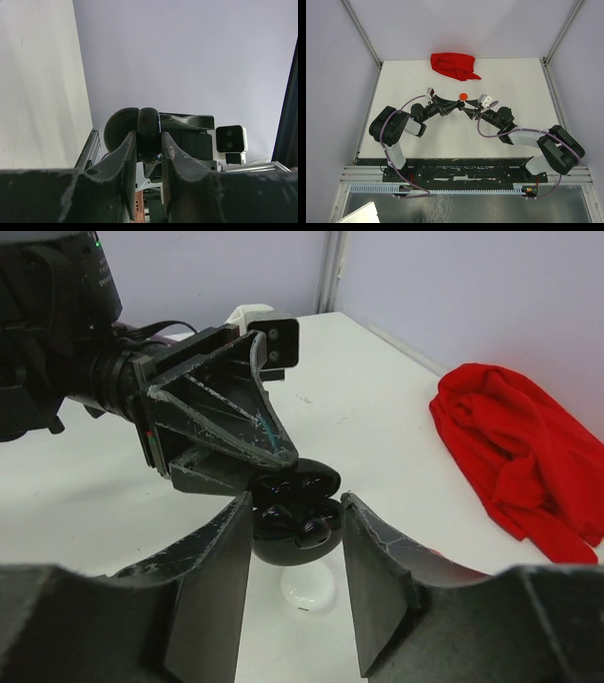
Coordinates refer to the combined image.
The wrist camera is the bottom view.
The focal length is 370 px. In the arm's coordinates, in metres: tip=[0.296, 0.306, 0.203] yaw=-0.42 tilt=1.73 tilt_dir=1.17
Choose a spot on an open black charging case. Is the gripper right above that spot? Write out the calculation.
Open black charging case: at (292, 537)
Spot straight below the gripper: (289, 540)
Offset right in the picture ≈ 0.001 m
Offset up in the picture ≈ 0.000 m
Picture right, in the arm's axes = (cos(yaw), sin(yaw)) = (cos(-0.42), sin(-0.42)) = (0.913, -0.408)
Picture up, in the arm's axes = (-sin(yaw), cos(yaw)) = (0.408, 0.913)
Move = offset right × picture right + offset up × picture up = 0.001 × (0.913, -0.408) + 0.000 × (0.408, 0.913) = (0.001, 0.000) m
Goal = tip + move = (0.296, 0.306) + (0.001, 0.000) = (0.297, 0.306) m
Length of the move = √(0.001² + 0.000²) = 0.001 m
Lined up (within 0.02 m)? 0.001 < 0.02, so yes
